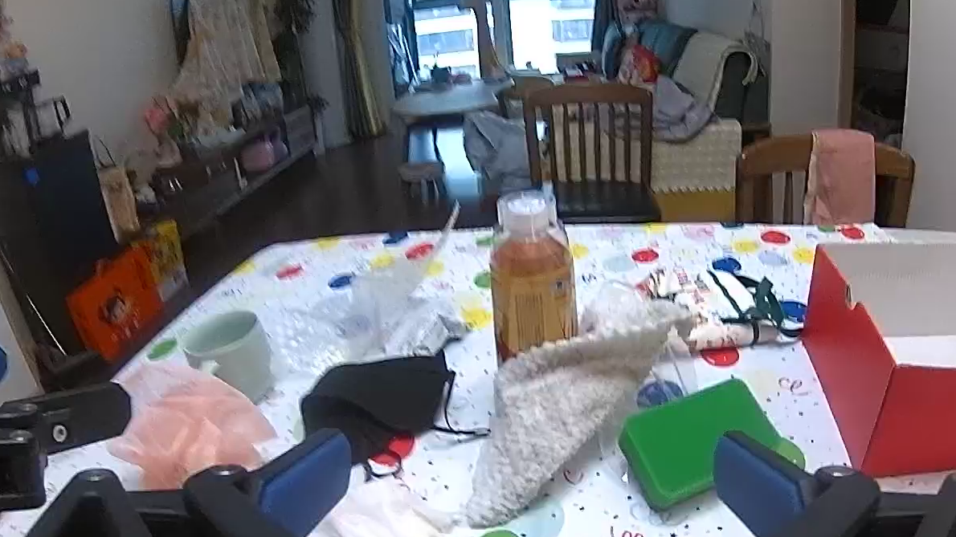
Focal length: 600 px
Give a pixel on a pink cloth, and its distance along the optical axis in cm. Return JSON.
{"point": [189, 424], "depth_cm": 38.0}
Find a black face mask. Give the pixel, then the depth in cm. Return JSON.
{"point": [380, 395], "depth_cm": 50.0}
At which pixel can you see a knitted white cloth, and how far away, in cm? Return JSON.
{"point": [557, 408], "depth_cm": 42.6}
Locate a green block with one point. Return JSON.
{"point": [687, 451]}
